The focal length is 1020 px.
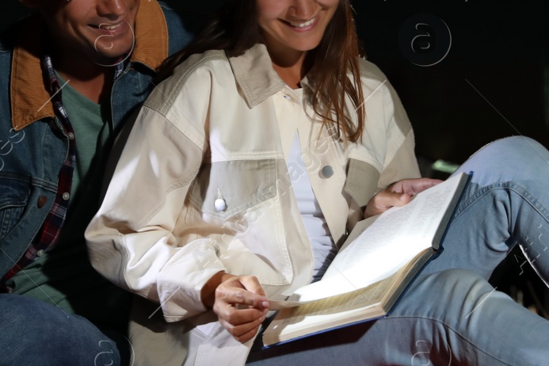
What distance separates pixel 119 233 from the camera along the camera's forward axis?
203 cm

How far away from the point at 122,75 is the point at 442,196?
2.52 ft

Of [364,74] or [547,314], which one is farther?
[547,314]

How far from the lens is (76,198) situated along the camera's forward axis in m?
2.28

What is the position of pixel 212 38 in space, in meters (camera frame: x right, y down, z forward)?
(-0.14, -0.32, 2.25)

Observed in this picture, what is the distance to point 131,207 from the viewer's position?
201 centimetres

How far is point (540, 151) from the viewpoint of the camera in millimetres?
2127

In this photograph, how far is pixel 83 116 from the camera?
2308 millimetres

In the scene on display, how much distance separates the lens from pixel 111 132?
2.29m

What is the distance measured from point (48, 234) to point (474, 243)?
0.93 meters

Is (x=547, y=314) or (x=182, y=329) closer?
(x=182, y=329)

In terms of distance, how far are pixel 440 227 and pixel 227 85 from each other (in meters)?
0.53

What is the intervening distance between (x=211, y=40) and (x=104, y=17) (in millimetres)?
237

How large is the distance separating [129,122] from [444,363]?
0.85 m

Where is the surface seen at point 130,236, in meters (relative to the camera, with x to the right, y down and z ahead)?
(-0.28, 0.10, 1.99)

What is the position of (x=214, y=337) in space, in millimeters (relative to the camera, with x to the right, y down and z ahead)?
(-116, 298, 1966)

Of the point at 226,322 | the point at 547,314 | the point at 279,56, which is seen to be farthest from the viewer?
the point at 547,314

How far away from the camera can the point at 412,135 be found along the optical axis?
8.11 feet

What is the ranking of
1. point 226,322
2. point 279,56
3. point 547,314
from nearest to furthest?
point 226,322, point 279,56, point 547,314

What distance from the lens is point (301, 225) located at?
7.02 feet

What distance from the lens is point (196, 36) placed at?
2.29 metres

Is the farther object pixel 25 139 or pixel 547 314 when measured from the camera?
pixel 547 314

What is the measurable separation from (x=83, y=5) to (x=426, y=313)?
956 millimetres
